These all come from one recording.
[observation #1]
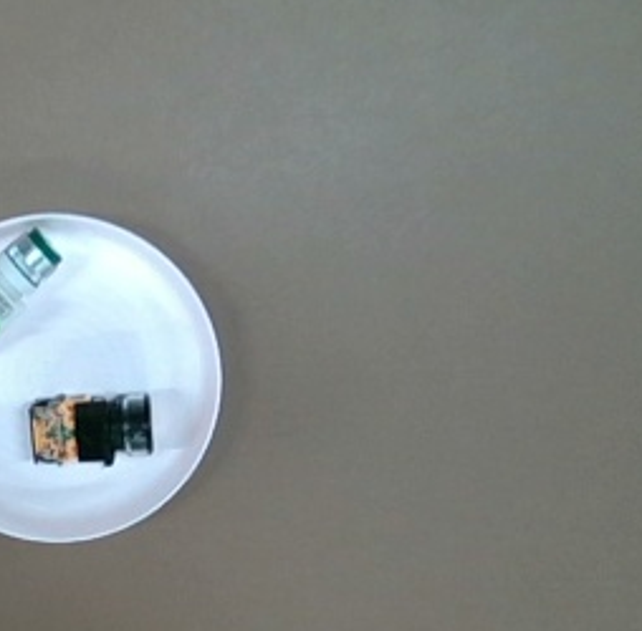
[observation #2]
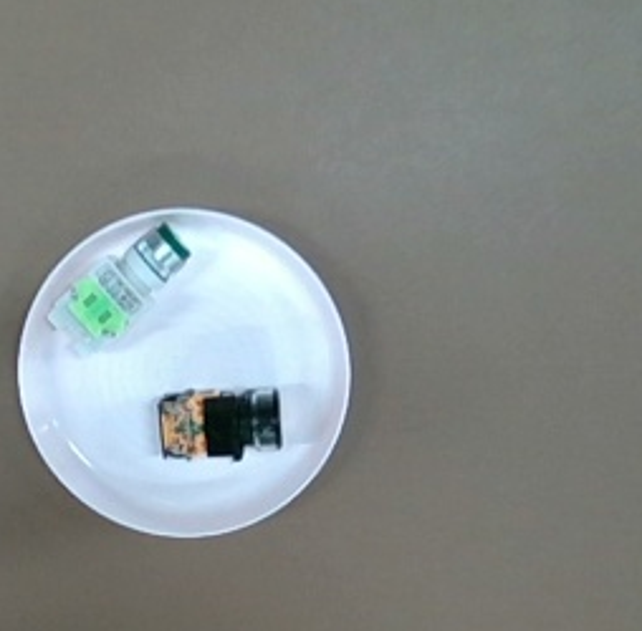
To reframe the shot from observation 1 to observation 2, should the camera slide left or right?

Left

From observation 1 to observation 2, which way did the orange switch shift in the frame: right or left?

Right

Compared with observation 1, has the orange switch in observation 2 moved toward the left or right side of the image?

Right

